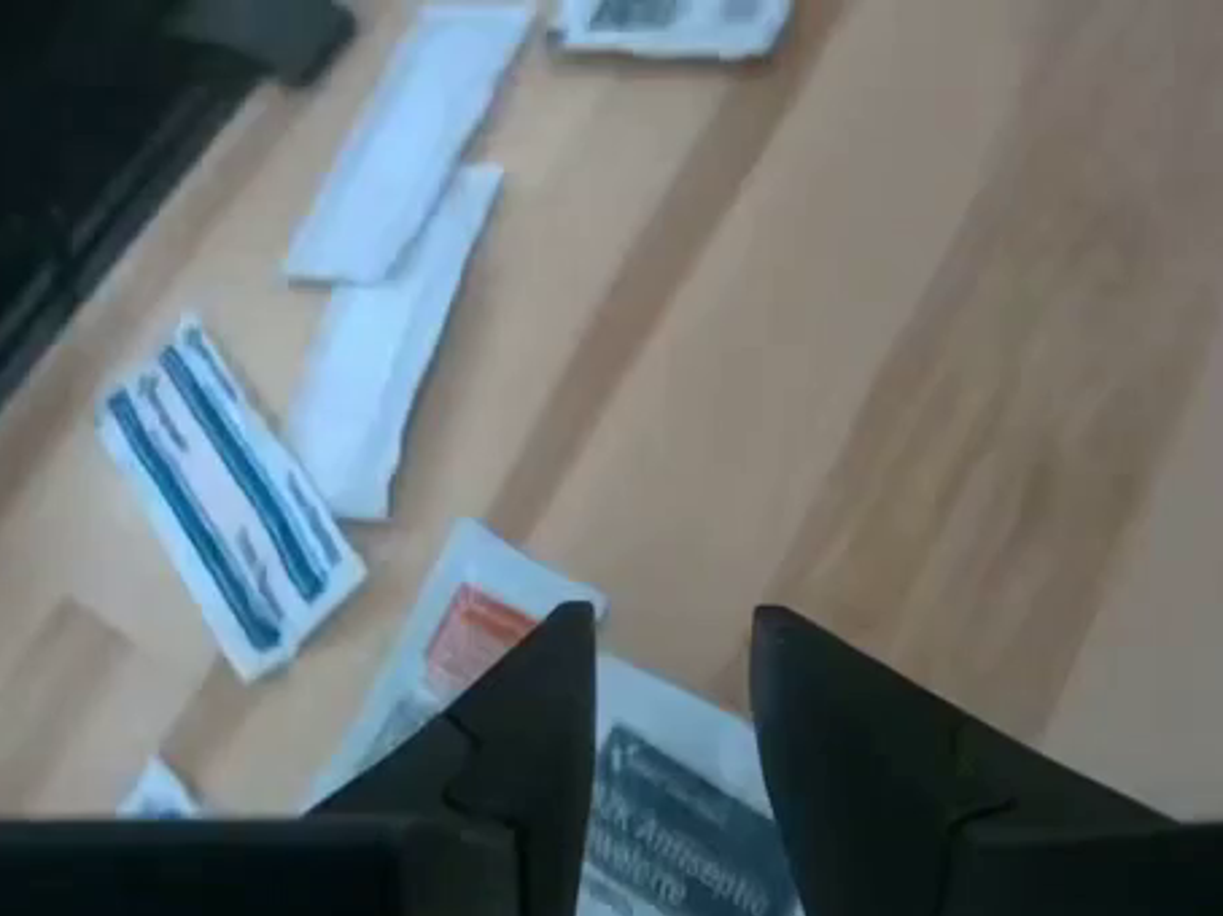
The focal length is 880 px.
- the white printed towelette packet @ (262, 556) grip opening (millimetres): 34
